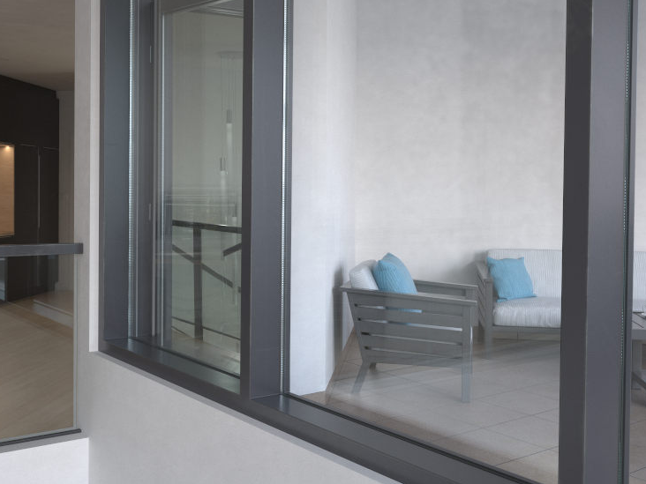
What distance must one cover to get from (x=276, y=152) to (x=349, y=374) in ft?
2.54

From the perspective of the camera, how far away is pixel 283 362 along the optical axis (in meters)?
2.67

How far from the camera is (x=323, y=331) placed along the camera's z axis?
2494mm

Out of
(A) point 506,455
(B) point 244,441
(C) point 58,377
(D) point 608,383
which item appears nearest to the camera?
(D) point 608,383

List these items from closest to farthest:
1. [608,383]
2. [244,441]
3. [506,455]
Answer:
[608,383] < [506,455] < [244,441]

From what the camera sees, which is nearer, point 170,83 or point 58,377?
point 170,83

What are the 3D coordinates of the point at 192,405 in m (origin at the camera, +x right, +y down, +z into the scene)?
(-0.47, 0.59, 2.83)

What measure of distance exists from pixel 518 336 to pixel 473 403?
23 cm

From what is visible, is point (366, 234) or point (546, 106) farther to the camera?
point (366, 234)

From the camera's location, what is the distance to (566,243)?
1.65 m

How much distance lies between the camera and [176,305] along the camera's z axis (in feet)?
10.7

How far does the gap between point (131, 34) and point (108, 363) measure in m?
1.51

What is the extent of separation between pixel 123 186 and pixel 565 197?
7.92 feet

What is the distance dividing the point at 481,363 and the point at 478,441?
0.64ft

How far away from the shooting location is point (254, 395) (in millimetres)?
2623

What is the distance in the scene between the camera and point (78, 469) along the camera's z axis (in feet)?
11.8

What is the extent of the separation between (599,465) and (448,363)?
1.64 feet

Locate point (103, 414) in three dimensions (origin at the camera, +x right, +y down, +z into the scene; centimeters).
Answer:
(-98, 77, 347)

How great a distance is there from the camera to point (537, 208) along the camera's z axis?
1854 millimetres

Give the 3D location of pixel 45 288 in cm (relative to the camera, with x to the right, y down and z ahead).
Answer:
(-128, 22, 355)

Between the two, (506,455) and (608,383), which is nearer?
(608,383)

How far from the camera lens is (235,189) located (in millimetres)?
2881

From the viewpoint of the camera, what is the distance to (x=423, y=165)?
2.13m
